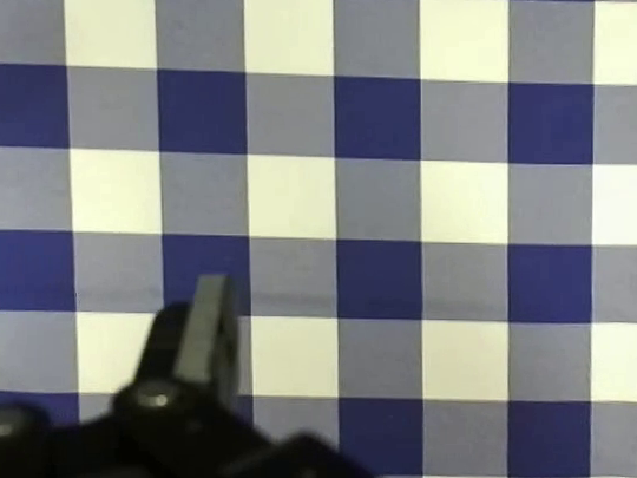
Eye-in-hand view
<question>Camera-to-spot at pixel (23,143) range?
A: 277 millimetres B: 626 millimetres C: 417 millimetres</question>
<answer>C</answer>
<question>So how far away from us is the spot at pixel (250,111) in this picture?
A: 264 millimetres B: 423 millimetres</question>
<answer>B</answer>
<question>Find the distance between the spot at pixel (258,123) and the camera.
A: 424 millimetres B: 638 millimetres</question>
<answer>A</answer>
